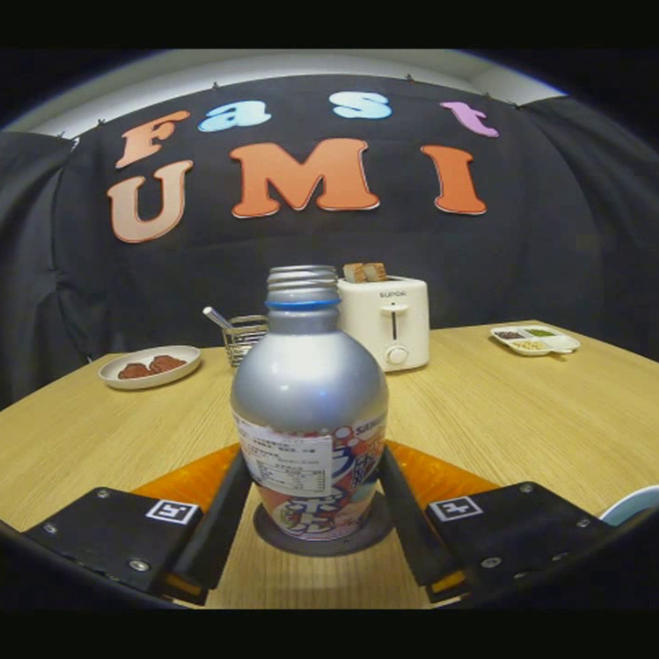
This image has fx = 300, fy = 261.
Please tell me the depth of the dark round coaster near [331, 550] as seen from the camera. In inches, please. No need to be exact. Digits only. 5
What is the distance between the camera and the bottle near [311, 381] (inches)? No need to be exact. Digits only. 4
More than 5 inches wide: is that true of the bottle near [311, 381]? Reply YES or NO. NO
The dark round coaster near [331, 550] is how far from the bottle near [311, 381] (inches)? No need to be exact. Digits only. 5
